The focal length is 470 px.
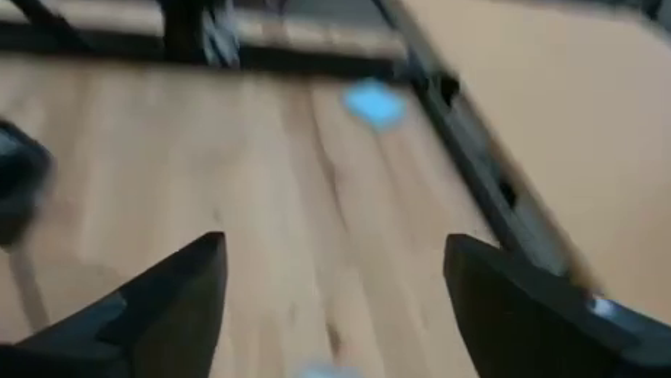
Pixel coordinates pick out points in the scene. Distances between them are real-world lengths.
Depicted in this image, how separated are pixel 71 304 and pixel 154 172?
6.54 inches

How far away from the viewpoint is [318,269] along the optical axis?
0.46m

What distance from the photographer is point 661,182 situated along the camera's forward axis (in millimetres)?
731

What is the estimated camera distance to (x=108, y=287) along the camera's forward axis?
389 mm

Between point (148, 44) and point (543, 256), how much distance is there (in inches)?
22.44

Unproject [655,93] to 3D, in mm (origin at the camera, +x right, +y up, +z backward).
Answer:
(621, 187, -957)

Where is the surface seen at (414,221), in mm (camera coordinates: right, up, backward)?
(88, -37, -545)

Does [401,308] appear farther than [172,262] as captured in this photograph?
Yes

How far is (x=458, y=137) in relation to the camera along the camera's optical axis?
2.167 feet

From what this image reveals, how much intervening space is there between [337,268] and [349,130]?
22.4 centimetres

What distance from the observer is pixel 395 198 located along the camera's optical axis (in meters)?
0.56

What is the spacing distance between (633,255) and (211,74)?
1.906ft

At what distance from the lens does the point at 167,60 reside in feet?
2.02

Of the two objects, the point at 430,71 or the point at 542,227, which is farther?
the point at 430,71

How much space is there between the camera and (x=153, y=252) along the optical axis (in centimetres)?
42.5

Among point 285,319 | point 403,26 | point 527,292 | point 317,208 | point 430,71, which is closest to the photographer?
point 527,292

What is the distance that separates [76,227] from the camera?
41.9 cm

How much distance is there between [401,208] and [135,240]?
294 mm

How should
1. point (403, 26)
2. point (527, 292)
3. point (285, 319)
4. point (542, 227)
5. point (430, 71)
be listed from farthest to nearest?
point (403, 26)
point (430, 71)
point (542, 227)
point (285, 319)
point (527, 292)

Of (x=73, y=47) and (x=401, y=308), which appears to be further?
(x=73, y=47)

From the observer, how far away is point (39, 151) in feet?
0.70

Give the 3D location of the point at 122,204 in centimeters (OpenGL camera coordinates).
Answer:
(-21.3, -1.5, -45.1)

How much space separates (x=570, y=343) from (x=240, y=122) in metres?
0.54
